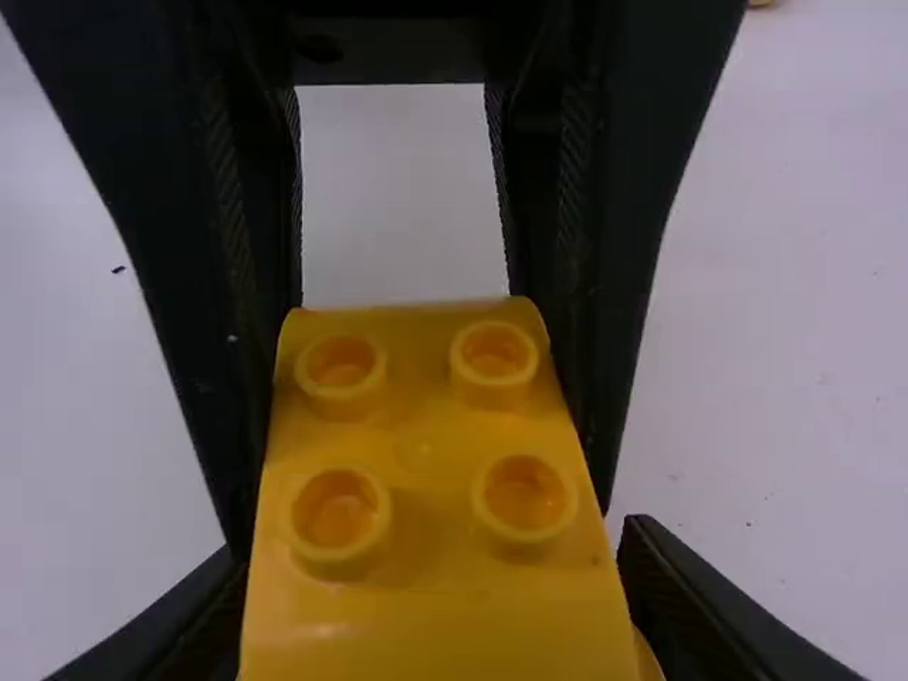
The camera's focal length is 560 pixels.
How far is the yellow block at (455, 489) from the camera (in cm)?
5.9
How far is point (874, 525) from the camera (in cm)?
12.0
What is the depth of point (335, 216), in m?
0.180
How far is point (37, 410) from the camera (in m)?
0.127
